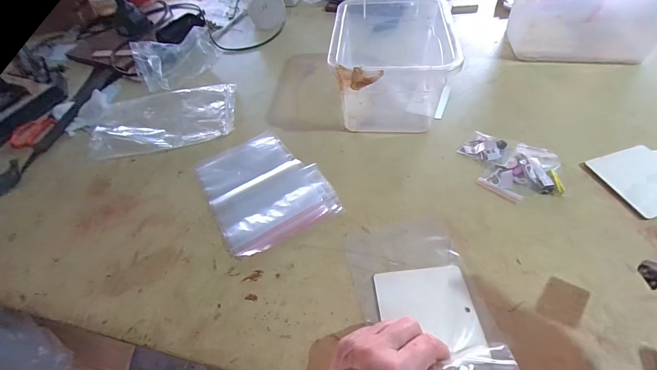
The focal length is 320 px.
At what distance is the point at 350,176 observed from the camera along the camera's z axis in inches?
18.31

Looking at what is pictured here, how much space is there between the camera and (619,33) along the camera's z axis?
571mm

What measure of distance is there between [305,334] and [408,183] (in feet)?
0.79

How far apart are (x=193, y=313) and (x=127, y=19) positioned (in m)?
0.78

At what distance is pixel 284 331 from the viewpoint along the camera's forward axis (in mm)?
339

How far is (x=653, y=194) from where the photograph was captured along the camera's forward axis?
0.40 m

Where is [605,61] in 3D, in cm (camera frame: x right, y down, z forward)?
(51.7, -22.9, 59.2)

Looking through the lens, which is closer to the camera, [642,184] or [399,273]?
[399,273]

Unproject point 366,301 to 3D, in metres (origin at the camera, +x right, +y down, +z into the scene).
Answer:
(0.041, 0.128, 0.350)

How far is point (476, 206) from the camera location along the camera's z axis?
1.373 feet

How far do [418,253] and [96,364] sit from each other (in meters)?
0.99

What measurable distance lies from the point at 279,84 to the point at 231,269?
0.41 metres

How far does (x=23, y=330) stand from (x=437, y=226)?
2.533 ft

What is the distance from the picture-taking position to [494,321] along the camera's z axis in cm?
33.0

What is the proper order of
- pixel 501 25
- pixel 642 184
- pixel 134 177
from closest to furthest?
pixel 642 184, pixel 134 177, pixel 501 25

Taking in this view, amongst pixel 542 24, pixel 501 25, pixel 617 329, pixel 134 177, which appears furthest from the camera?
pixel 501 25

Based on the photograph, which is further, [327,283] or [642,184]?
[642,184]

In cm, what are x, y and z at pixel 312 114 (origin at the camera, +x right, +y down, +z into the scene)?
(-2.8, -12.5, 56.7)

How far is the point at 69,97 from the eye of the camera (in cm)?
70.8

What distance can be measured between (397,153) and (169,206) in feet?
1.14

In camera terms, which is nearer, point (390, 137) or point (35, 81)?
point (390, 137)

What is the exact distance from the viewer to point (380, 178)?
18.19 inches

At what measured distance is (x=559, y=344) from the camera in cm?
31.3
